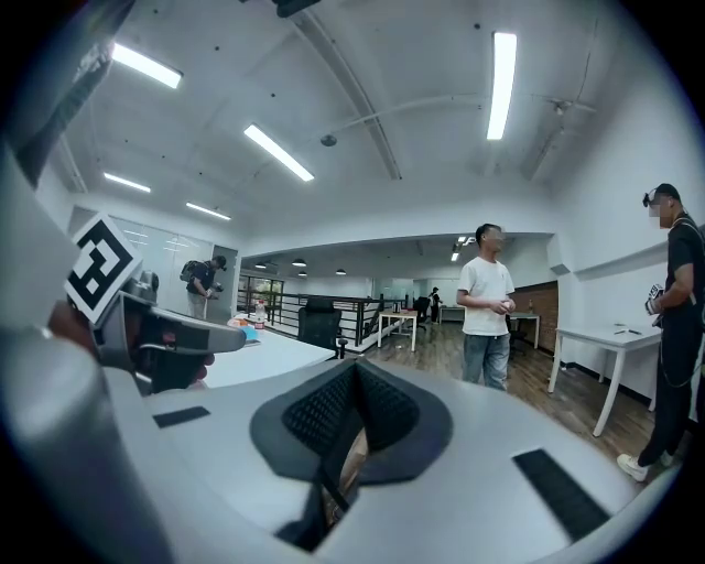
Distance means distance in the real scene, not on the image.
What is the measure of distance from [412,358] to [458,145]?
12.322 ft

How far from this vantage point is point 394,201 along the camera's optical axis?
305.9 centimetres

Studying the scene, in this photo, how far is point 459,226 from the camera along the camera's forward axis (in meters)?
2.492

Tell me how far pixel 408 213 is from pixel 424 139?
130.9 cm

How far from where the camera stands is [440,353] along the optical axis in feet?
9.806

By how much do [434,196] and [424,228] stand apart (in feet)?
2.147

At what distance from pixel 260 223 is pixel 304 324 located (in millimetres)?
4754

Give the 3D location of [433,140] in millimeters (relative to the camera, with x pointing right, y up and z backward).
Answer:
(1258, 2185, -2060)

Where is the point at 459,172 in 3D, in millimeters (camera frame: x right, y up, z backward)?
(1982, 1980, -2517)

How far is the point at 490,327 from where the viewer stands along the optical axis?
1.073 metres

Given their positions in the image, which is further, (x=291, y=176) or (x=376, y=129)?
(x=291, y=176)

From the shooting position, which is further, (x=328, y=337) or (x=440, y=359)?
(x=440, y=359)

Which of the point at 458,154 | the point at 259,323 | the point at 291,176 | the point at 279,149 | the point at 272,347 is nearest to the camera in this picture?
the point at 272,347

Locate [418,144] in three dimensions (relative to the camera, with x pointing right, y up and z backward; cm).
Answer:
(104.8, 218.9, -221.9)

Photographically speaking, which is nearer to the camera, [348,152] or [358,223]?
[348,152]

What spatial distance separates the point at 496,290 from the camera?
1117 millimetres

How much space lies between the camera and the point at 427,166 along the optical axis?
107.44 inches

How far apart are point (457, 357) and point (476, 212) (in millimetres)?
2653

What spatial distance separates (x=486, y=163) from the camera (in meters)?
2.051

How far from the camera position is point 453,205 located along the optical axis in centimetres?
256.0

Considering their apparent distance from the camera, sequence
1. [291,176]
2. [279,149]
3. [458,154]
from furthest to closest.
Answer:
[291,176]
[458,154]
[279,149]

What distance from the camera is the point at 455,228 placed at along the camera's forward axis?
8.266 feet

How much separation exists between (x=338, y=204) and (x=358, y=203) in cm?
51.7
